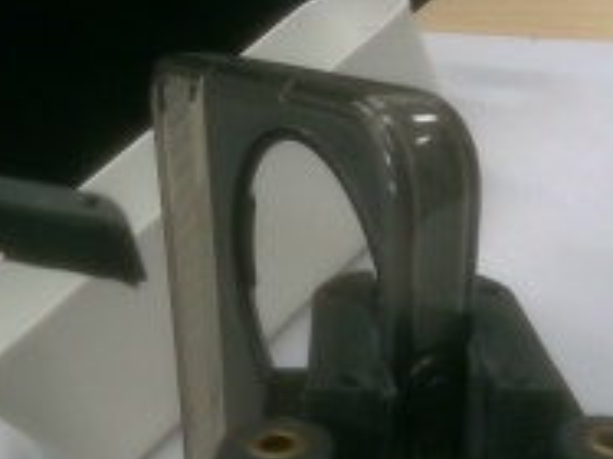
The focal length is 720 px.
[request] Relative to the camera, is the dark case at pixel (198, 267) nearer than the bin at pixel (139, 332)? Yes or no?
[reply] yes
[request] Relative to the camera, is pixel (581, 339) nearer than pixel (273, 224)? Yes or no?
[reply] yes
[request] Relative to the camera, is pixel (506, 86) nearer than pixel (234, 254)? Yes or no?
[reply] no
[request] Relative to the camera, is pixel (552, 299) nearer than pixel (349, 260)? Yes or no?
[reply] yes
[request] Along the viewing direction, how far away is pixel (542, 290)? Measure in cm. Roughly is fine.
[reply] 30
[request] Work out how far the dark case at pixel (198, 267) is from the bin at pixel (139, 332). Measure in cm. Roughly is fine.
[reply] 20
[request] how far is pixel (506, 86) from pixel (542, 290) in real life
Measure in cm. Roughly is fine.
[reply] 17
